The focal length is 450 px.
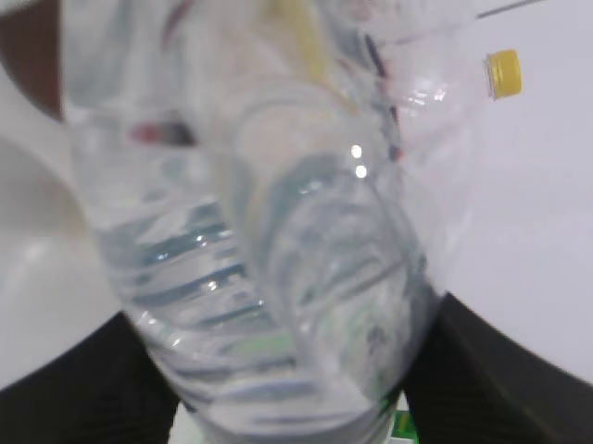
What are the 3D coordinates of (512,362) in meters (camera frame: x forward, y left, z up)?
(0.075, -0.035, -0.026)

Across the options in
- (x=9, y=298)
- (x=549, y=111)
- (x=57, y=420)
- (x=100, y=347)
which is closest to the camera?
(x=57, y=420)

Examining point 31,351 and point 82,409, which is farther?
point 31,351

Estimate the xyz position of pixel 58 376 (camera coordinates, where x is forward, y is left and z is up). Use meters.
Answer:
(0.073, 0.038, -0.027)

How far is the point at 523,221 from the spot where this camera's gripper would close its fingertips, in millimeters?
306

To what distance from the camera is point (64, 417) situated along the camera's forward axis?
61mm

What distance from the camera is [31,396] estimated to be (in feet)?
0.22

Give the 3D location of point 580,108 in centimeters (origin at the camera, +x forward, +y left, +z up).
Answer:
(34.8, -21.4, 7.3)

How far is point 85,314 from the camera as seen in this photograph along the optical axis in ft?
0.93

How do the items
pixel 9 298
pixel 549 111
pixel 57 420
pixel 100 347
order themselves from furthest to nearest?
1. pixel 549 111
2. pixel 9 298
3. pixel 100 347
4. pixel 57 420

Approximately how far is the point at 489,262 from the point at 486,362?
33.0cm

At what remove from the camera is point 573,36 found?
0.34m

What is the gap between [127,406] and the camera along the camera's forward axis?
0.08 metres

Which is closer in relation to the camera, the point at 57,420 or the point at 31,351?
the point at 57,420

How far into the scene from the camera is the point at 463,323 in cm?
8.7

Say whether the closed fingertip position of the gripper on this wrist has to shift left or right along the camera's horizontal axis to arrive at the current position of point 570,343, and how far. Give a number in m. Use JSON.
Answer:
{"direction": "right", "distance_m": 0.219}

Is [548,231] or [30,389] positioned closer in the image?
[30,389]

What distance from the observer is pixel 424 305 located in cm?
9.5

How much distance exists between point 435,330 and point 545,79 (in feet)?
1.09

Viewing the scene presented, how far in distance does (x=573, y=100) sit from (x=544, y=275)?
0.452 ft

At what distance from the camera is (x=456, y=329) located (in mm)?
85

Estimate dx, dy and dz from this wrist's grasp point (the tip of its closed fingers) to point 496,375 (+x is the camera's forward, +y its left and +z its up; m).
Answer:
(-0.050, -0.032, -0.001)

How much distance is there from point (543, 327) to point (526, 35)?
23.2cm

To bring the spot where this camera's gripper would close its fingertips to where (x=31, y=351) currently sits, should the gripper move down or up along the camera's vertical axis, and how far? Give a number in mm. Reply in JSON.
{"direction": "down", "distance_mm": 56}

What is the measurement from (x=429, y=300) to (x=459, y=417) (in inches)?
1.00

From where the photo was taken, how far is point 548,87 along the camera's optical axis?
13.86 inches

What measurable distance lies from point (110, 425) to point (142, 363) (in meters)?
0.01
